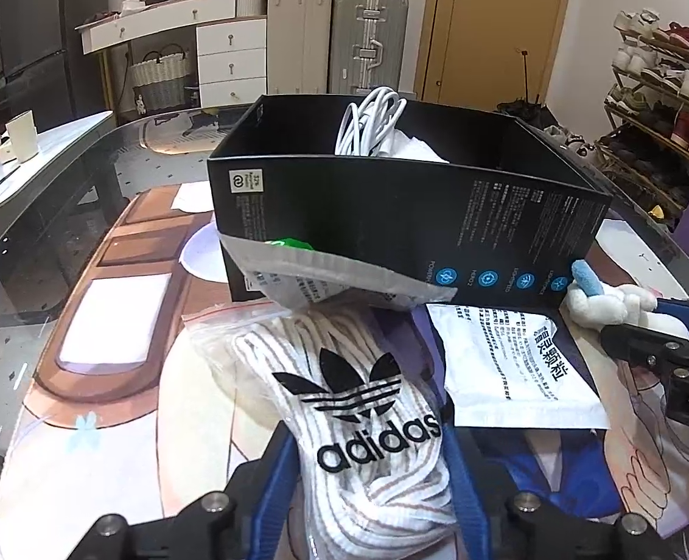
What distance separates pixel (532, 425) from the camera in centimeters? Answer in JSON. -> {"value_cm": 11.0}
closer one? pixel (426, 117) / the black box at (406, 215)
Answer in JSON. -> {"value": "black box at (406, 215)"}
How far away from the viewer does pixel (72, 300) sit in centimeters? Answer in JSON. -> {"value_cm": 17.7}
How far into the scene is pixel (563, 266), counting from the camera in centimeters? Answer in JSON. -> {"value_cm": 16.6}
